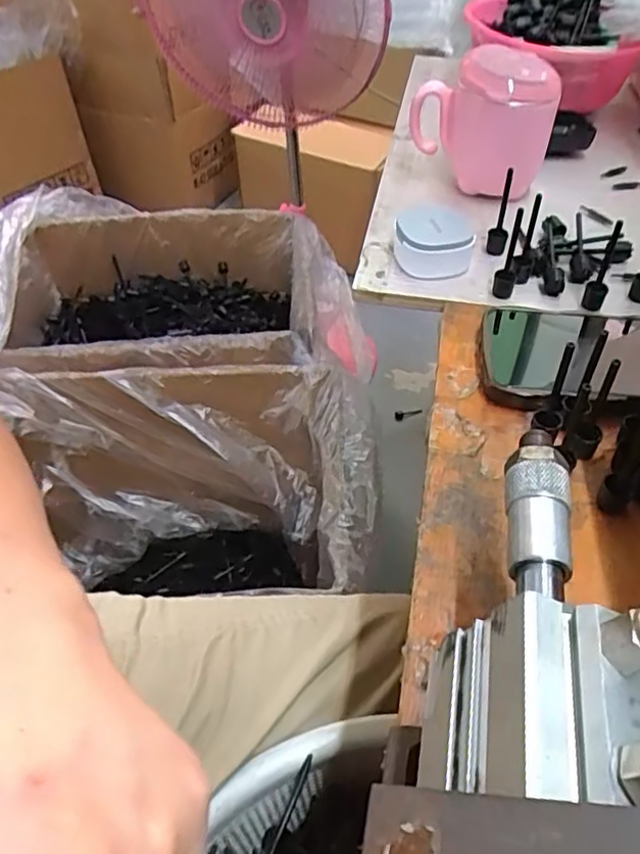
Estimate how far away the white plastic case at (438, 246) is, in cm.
44.9
